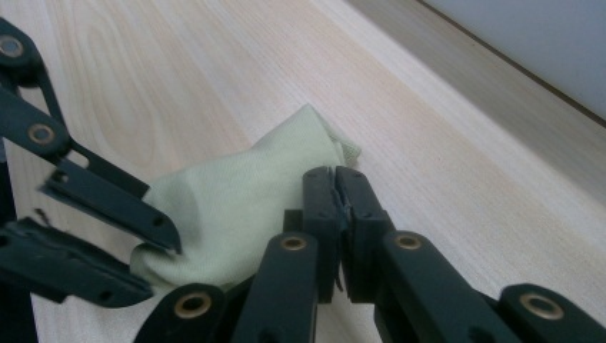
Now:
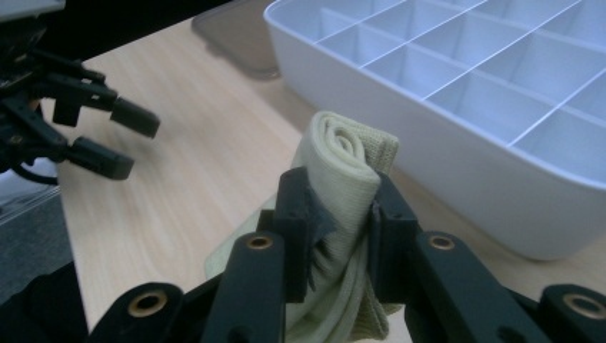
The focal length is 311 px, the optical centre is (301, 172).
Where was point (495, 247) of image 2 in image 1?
[591, 136]
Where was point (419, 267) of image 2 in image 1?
on the gripper
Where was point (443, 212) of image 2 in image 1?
[513, 86]
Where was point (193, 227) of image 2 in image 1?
[151, 95]
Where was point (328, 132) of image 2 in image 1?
moved
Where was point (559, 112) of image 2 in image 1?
out of view
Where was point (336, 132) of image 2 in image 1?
moved
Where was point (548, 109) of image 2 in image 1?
out of view
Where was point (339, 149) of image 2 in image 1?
moved
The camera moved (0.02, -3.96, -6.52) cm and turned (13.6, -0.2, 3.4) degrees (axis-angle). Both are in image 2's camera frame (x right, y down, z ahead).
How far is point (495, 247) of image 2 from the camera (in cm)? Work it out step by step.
Match in image 1: (591, 136)
Lens distortion: small
Corrected for the turn = (591, 136) rotated by (-13.6, 0.2, -3.4) degrees = (591, 193)
Shift in x = 591 - 495 = 96 px
Pixels from centre = 591 - 301 = 290 px
Depth = (focal length × move right - pixels from centre × move ahead) / shift = (311 × 0.02 - 290 × (-6.52)) / 96 = (6.22 - (-1890.8)) / 96 = 1897.02 / 96 = 19.8 cm
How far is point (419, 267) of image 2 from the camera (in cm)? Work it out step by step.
Match in image 1: it moves with the camera, so can't triangulate
Depth by eye ≈ 6.7 cm
